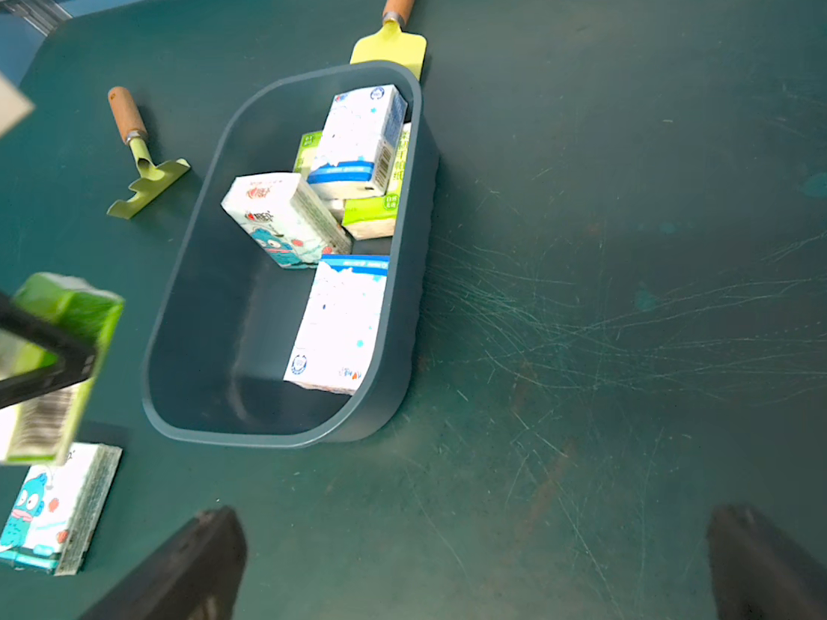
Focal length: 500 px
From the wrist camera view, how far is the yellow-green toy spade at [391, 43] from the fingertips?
About 42.7 cm

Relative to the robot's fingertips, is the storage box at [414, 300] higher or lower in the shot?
Higher

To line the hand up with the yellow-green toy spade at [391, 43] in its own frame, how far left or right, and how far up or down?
Left by 6.8 cm / up by 4.7 cm

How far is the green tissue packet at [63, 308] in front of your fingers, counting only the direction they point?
About 12.6 cm

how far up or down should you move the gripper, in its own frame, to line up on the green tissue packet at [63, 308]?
Down by 3.0 cm

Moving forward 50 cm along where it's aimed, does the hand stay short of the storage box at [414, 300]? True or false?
False

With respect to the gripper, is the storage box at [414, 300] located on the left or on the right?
Left

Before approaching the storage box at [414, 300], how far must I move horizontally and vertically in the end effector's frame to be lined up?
Left by 3.3 cm / down by 7.8 cm

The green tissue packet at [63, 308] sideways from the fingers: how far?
Left by 17.8 cm

